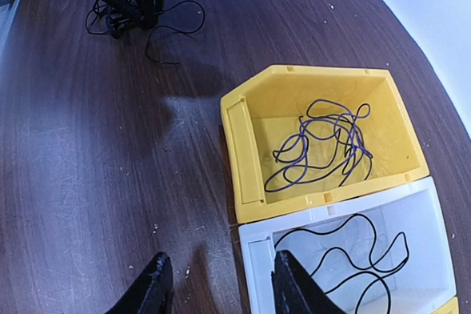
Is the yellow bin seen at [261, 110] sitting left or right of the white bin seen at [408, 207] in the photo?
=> left
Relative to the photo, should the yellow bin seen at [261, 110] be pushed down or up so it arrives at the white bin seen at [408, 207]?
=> down
